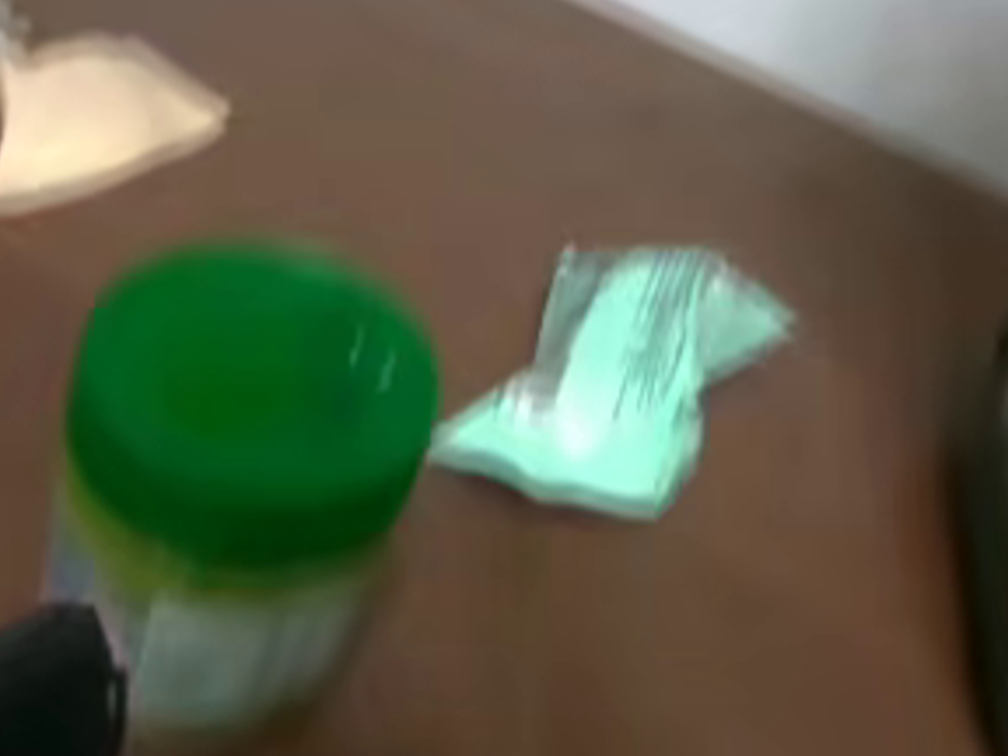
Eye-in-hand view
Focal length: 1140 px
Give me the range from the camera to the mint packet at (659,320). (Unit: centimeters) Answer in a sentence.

The distance between the lens and the mint packet at (659,320) is 32.5 centimeters.

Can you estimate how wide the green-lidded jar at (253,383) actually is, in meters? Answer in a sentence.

To fit around the green-lidded jar at (253,383), the fingers should spread 0.057 meters.

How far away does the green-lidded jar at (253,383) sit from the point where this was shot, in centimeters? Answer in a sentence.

The depth of the green-lidded jar at (253,383) is 20.8 centimeters.

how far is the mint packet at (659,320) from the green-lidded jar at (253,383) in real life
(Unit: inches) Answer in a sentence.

As the crow flies, the green-lidded jar at (253,383) to the mint packet at (659,320) is 5.5 inches.

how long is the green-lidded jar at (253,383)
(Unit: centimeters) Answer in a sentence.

The actual length of the green-lidded jar at (253,383) is close to 9.8 centimeters.

